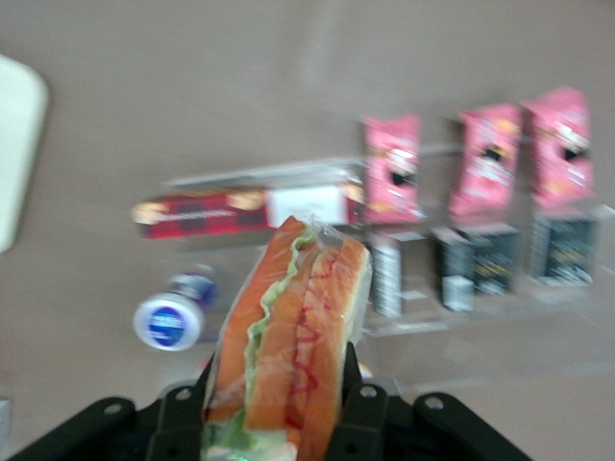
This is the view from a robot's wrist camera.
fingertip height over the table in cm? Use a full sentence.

The tool tip's height over the table is 35.6 cm.

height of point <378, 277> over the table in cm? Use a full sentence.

Relative to the table, the height of point <378, 277> is 14.3 cm.

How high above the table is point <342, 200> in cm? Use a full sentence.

Relative to the table, the height of point <342, 200> is 11.4 cm.

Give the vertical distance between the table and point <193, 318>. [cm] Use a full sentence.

Relative to the table, the height of point <193, 318> is 16.7 cm.

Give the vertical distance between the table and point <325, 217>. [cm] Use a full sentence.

Relative to the table, the height of point <325, 217> is 11.4 cm.

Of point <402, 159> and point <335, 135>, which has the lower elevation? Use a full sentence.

Of point <402, 159> and point <335, 135>, point <335, 135> is lower.

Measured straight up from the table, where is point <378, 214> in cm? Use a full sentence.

Relative to the table, the height of point <378, 214> is 6.1 cm.

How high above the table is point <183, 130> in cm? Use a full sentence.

Relative to the table, the height of point <183, 130> is 0.0 cm.

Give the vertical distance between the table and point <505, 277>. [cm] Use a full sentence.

Measured up from the table, point <505, 277> is at 12.1 cm.

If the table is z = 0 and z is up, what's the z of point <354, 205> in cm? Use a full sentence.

Relative to the table, the height of point <354, 205> is 11.3 cm.

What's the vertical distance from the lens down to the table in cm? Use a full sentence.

The camera is 49.5 cm above the table.

